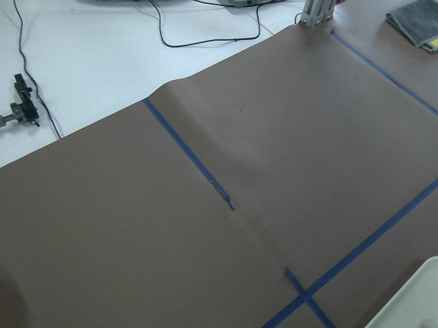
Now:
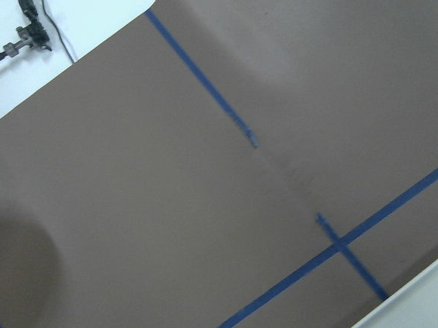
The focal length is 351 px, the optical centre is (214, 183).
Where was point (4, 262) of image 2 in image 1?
out of view
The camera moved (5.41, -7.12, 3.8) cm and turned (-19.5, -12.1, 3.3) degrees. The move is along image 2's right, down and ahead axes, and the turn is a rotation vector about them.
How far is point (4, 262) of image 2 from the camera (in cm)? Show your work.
In image 1: out of view, so can't triangulate
Depth by eye ≈ 45.3 cm
